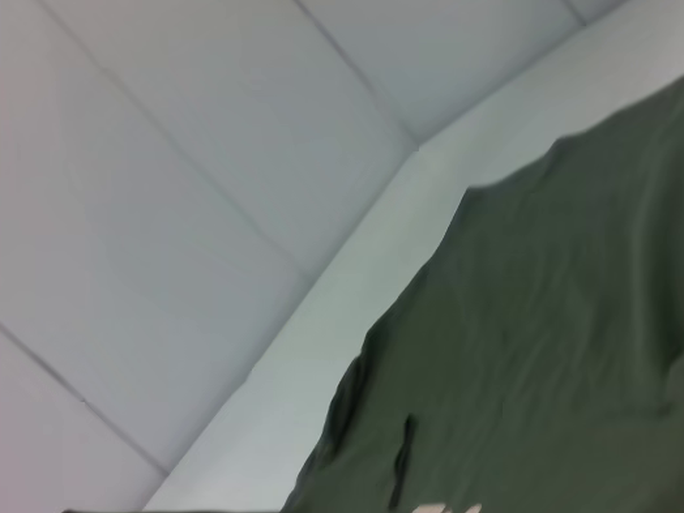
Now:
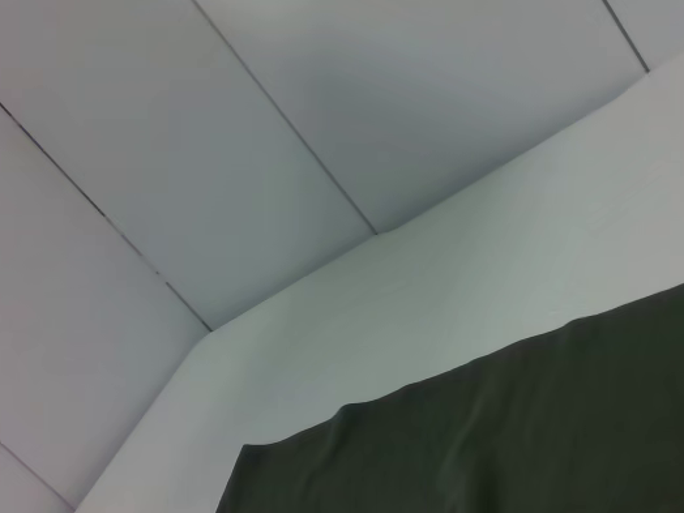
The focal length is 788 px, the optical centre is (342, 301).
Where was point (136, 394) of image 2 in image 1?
[364, 192]
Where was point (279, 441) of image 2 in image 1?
[498, 181]
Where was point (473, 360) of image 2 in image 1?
[677, 79]
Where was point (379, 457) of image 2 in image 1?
[588, 162]
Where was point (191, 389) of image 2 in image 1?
[412, 181]
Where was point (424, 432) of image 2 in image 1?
[629, 135]
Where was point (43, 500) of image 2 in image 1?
[296, 267]
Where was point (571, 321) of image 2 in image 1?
out of view
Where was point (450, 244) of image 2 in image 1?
[661, 11]
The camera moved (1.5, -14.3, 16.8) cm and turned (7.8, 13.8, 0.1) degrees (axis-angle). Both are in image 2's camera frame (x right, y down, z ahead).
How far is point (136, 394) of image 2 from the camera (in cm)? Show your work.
Match in image 1: (364, 192)
Lens distortion: small
Without the rotation = (364, 192) rotated by (-7.8, -13.8, -0.1) degrees = (172, 299)
Shift in y = 299 − 394 = -95 px
Pixels from centre = 299 − 301 = -2 px
Depth = (focal length × move down − pixels from centre × move ahead) ÷ shift = (788 × (-14.3) − (-2) × 16.8) ÷ (-95) = (-11268.4 − (-33.6)) ÷ (-95) = -11234.8 ÷ (-95) = 118.3 cm
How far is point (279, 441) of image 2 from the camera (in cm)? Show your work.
Match in image 1: (498, 181)
Lens distortion: small
Without the rotation = (498, 181) rotated by (-7.8, -13.8, -0.1) degrees = (305, 291)
Shift in y = 291 − 441 = -150 px
Pixels from centre = 291 − 301 = -10 px
Depth = (focal length × move down − pixels from centre × move ahead) ÷ shift = (788 × (-14.3) − (-10) × 16.8) ÷ (-150) = (-11268.4 − (-168)) ÷ (-150) = -11100.4 ÷ (-150) = 74.0 cm
